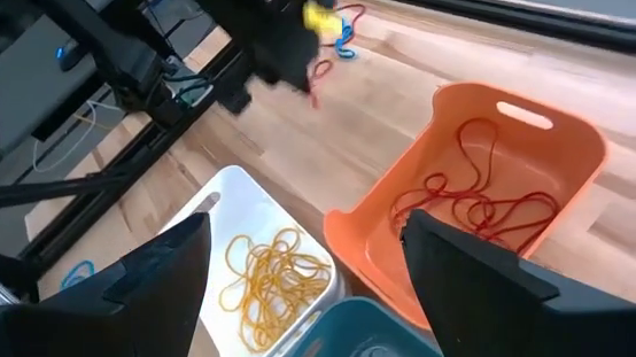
In this image, should the gripper shift left or right to widen the gap between itself and the orange basket located at <579, 145>? Answer: left
How do I get the orange basket located at <579, 145> to the location of the white basket located at <229, 186>? Answer in camera directions: left/right, up/down, forward/back. [m] Round it. Answer: left by 0.30; down by 0.04; forward by 0.15
